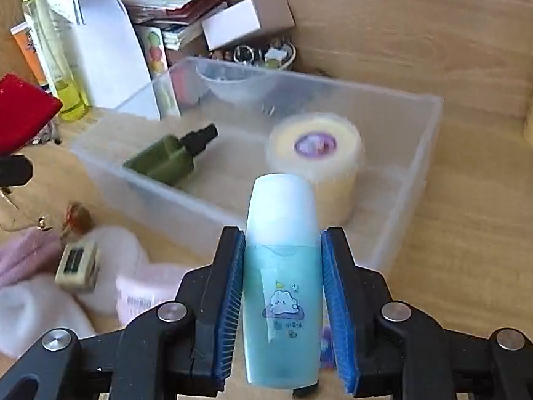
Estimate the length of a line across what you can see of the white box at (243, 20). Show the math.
Physical size ≈ 9.5 cm
Edges: (205, 34), (288, 6)
Apparent size = √((288 - 205)² + (34 - 6)²) = 88 px
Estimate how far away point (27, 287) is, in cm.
20.7
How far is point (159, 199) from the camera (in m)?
0.240
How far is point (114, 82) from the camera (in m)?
0.431
